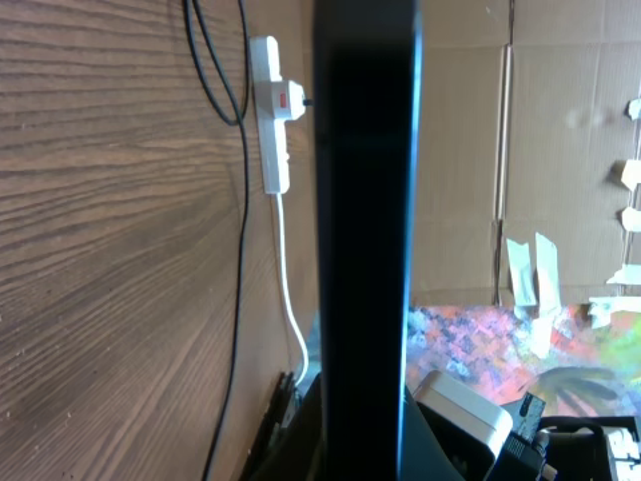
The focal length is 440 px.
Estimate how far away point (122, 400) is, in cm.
26.8
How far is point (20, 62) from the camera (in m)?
0.197
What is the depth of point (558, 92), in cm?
92.6
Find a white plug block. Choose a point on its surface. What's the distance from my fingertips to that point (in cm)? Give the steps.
Where the fingertips would meet: pixel (362, 395), depth ≈ 9.5 cm
White plug block: pixel (278, 94), depth ≈ 56.2 cm
Forward = object depth - fingertip depth = 56.2 - 9.5 = 46.7 cm
Right of the fingertips ≈ -11.4 cm
Down from the fingertips ≈ -22.4 cm
Distance = sqrt(forward^2 + right^2 + down^2) = sqrt(46.7^2 + (-11.4)^2 + (-22.4)^2) = 53.0 cm
